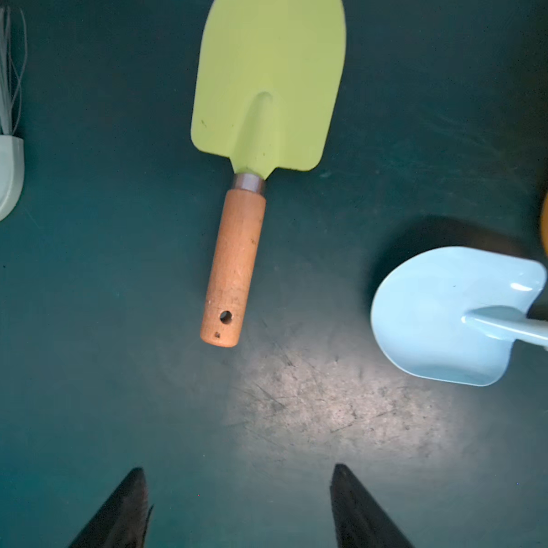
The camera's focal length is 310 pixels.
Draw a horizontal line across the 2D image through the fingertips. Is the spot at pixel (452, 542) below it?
Yes.
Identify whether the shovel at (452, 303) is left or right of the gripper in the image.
Right.
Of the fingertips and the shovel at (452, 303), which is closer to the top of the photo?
The shovel at (452, 303).
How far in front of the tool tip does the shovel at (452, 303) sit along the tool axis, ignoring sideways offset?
~9.1cm.
